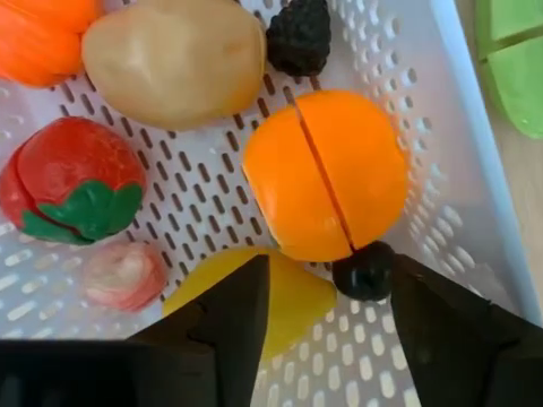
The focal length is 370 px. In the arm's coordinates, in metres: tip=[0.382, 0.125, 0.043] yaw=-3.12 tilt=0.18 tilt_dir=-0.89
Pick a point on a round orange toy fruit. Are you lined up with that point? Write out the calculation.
Round orange toy fruit: pixel (322, 171)
Where the gripper would land: (332, 271)
Offset right in the image ≈ -0.002 m
Offset up in the image ≈ 0.030 m
Image right, in the arm's axes = (cos(yaw), sin(yaw)) = (cos(-3.12), sin(-3.12)) = (-1.000, -0.022)
Image up, in the arm's axes = (-sin(yaw), cos(yaw)) = (0.022, -1.000)
Move = offset right × image right + offset up × image up = -0.002 × (-1.000, -0.022) + 0.030 × (0.022, -1.000) = (0.003, -0.030) m
Target = tip + move = (0.382, 0.125) + (0.003, -0.030) = (0.385, 0.095) m
Length of the move = √(0.003² + (-0.030)²) = 0.030 m
Lined up (within 0.02 m)? 0.030 ≥ 0.02, so no
